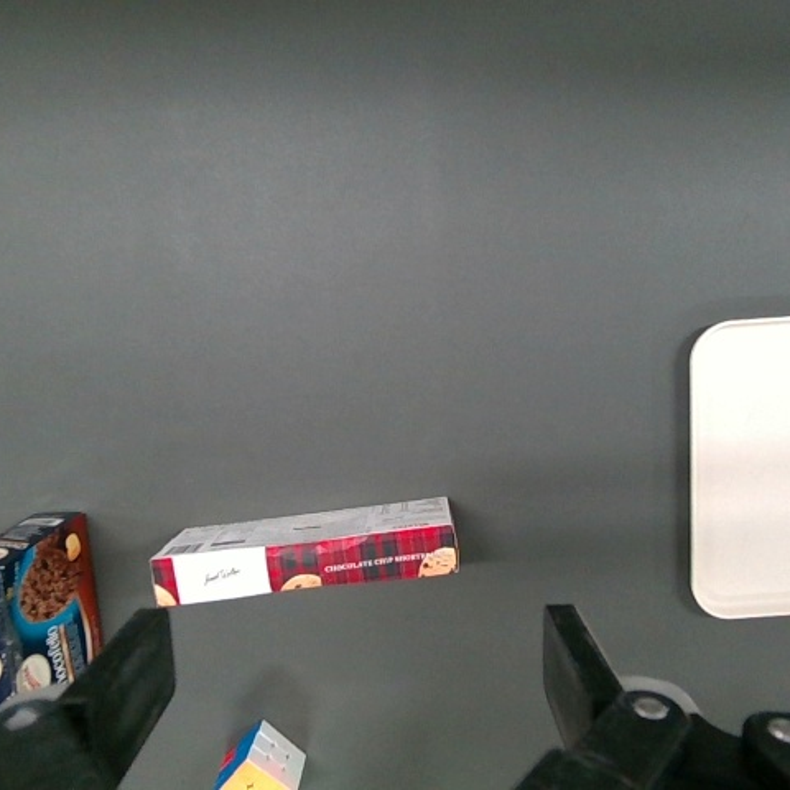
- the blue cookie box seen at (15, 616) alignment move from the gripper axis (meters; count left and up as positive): [0.28, -0.16]
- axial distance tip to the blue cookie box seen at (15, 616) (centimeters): 29
